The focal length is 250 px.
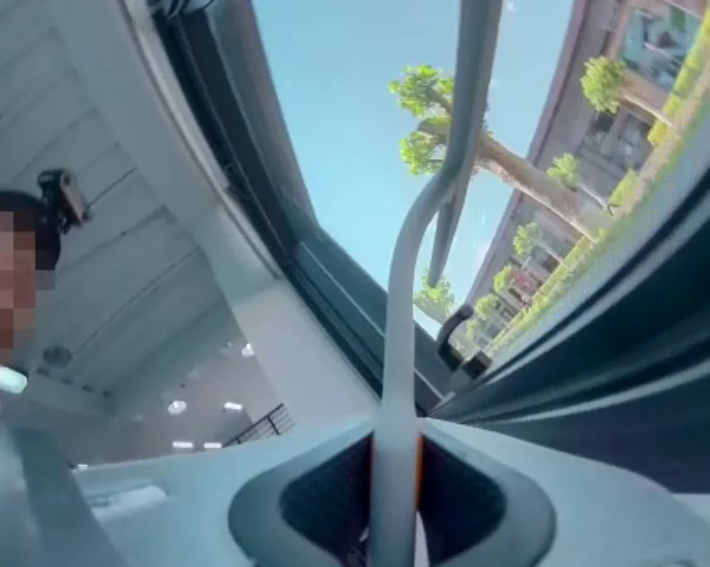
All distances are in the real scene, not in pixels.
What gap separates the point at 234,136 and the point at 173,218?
1.284 m

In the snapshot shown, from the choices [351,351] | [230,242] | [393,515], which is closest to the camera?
[393,515]

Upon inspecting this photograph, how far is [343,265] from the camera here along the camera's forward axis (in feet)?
2.944

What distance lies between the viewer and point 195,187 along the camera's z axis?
3.985 ft

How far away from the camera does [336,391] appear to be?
69.6cm

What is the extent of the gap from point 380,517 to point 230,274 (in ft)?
3.511

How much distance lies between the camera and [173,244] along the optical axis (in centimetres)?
160.2

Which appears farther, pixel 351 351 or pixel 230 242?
pixel 230 242

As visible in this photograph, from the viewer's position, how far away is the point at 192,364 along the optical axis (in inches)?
81.55

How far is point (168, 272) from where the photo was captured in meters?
1.693

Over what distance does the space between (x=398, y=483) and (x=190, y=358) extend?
2570mm

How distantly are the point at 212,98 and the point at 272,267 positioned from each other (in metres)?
0.569

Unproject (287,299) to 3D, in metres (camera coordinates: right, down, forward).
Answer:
(-0.236, 0.055, 0.894)

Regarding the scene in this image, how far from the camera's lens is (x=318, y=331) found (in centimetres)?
80.8

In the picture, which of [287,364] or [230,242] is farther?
[230,242]

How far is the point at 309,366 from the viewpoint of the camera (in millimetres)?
751

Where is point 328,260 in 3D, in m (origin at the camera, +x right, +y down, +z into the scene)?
(-0.094, -0.079, 0.892)

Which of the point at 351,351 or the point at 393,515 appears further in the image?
the point at 351,351

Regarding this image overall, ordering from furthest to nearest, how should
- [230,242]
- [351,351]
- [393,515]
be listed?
[230,242], [351,351], [393,515]

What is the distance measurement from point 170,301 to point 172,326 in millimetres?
288

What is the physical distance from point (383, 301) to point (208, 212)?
107.7 cm

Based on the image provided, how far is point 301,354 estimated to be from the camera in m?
0.775

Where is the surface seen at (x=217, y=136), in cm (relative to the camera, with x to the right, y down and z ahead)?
(-32.9, -33.7, 53.1)
